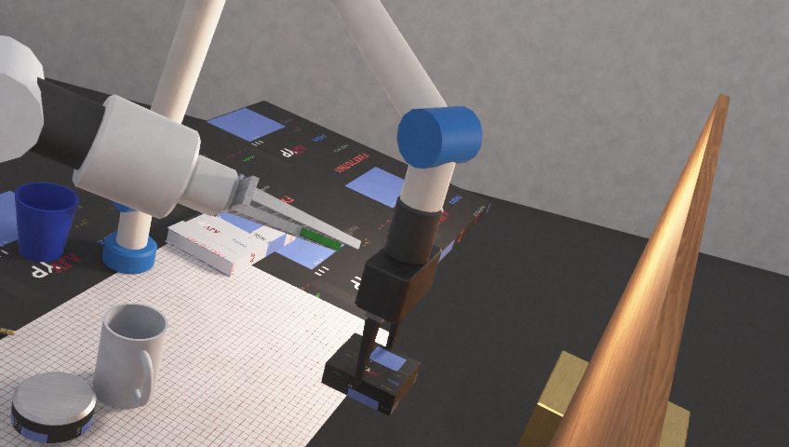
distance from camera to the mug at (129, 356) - 93.1 cm
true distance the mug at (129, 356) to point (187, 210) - 51.2 cm
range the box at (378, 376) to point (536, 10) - 332.1 cm
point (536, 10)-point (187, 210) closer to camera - Point (187, 210)
